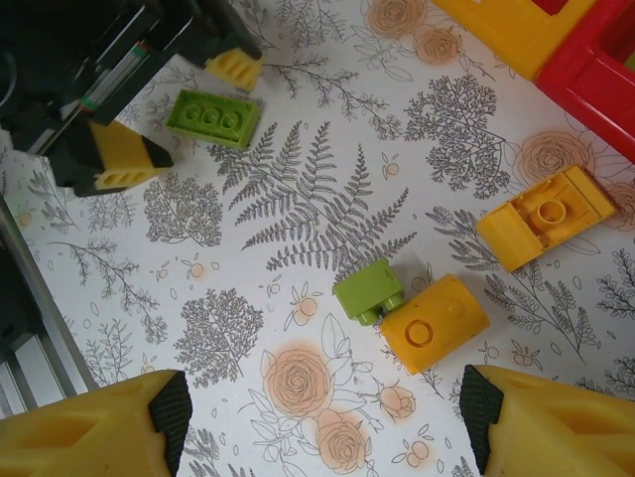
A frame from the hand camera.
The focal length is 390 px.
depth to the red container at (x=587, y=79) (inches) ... 7.3
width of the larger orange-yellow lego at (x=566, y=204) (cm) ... 3.1
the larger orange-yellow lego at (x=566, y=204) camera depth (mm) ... 195
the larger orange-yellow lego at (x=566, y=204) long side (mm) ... 60
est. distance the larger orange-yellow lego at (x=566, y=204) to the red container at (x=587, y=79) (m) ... 0.061
